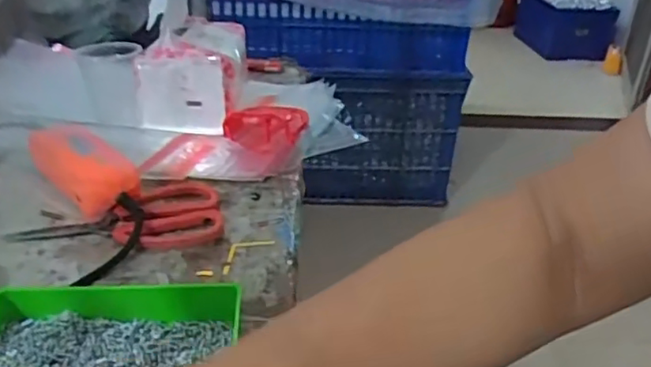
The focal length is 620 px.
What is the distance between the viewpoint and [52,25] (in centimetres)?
193.2

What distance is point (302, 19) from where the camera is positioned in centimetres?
180.3

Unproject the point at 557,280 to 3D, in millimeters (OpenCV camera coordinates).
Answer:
(110, 46, 297)

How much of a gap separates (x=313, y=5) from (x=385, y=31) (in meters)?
0.23

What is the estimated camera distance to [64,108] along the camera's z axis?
25.92 inches

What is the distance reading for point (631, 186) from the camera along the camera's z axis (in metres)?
0.27

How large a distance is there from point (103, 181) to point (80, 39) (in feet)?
5.39

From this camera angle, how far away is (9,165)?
1.906ft

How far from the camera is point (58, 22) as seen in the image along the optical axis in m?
1.93

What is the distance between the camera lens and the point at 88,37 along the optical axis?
2014mm

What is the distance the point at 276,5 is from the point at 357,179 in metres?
0.57

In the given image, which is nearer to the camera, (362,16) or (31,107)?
(31,107)

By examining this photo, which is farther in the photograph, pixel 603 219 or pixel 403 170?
pixel 403 170

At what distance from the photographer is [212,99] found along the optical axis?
63.2 centimetres

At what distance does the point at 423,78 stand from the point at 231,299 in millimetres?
1521

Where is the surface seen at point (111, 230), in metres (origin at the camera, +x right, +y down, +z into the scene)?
(-0.172, 0.038, 0.500)

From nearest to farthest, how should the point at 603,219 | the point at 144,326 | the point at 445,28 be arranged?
the point at 603,219
the point at 144,326
the point at 445,28

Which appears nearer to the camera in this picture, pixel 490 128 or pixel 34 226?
pixel 34 226

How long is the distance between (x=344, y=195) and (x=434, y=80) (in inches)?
17.22

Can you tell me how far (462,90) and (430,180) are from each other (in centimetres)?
30.6

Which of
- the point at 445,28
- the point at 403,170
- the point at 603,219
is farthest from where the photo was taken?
the point at 403,170

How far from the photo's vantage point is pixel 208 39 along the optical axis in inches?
26.89

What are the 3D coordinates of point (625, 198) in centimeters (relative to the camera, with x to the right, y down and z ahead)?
(13.2, 0.6, 27.6)
